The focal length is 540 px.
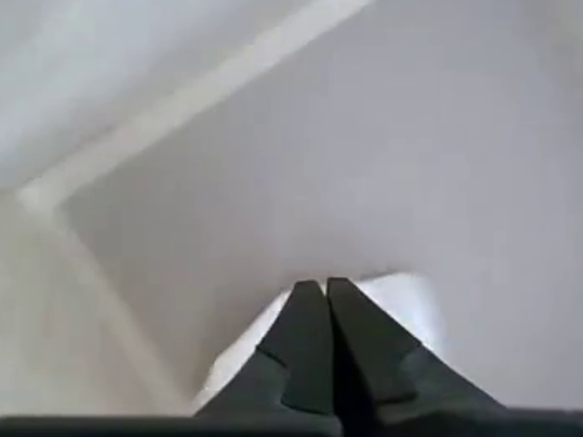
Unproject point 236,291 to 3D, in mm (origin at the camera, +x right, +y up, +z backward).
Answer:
(-27, -35, -255)

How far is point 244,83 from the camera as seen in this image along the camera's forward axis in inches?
9.69

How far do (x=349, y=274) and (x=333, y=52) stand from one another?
10.4 cm

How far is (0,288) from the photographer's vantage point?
0.653 ft

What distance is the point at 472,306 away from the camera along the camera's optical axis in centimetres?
25.7

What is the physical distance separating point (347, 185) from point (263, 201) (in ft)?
0.133

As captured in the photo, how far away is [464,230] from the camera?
0.255 meters

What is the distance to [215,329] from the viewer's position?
0.256m

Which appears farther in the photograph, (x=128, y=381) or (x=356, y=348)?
(x=128, y=381)

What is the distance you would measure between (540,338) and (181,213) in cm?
17.9

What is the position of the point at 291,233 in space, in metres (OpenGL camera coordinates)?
(-0.001, -0.007, -0.253)

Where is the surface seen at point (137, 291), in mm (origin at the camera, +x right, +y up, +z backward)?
(-75, -35, -254)

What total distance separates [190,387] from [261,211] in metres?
0.093

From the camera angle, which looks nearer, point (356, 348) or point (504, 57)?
point (356, 348)

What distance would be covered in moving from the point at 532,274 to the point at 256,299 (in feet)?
0.427

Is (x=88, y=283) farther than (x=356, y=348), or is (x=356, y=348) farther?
(x=88, y=283)

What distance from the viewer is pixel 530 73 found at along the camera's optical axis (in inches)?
9.85

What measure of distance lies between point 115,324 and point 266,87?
13.4 cm

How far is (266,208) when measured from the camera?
25.2cm

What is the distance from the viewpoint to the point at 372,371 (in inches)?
2.70

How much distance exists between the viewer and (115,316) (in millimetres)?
253
